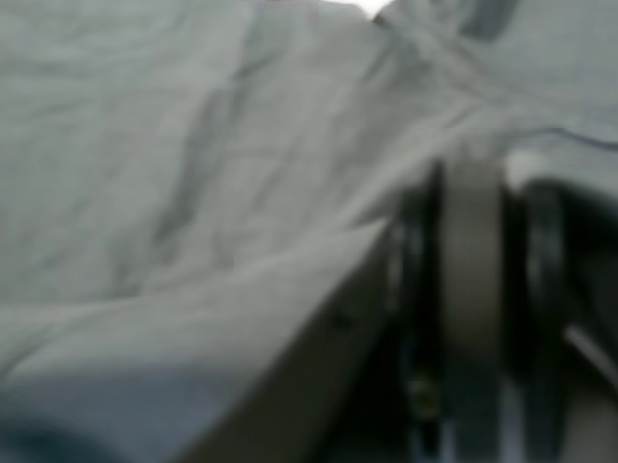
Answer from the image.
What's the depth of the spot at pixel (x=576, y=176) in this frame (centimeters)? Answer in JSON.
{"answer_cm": 28.5}
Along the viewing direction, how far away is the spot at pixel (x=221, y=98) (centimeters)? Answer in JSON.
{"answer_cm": 36.5}
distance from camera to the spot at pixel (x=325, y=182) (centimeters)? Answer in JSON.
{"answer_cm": 32.6}
